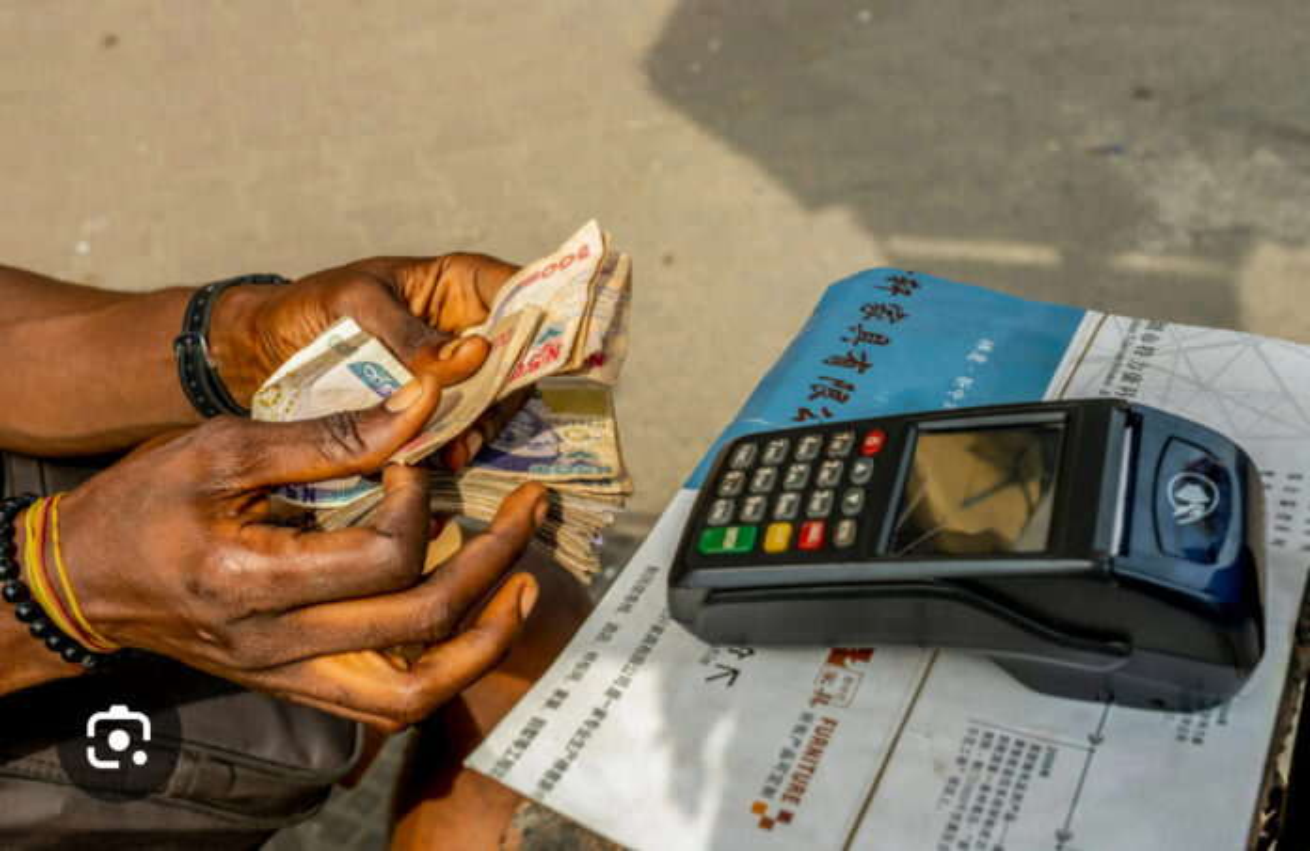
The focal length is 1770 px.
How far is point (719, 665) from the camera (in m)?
0.583
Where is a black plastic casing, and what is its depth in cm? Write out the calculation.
Pixel: (1024, 597)
Edges: (669, 580), (1262, 563)
Size in pixels = √((1262 − 669)² + (580 − 563)²) = 593 px
Physical size ≈ 18.0 cm
Depth = focal length × physical size / size in pixels = 1770 × 18.0 / 593 = 53.7 cm
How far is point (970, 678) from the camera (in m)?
0.558
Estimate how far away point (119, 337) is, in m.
0.786
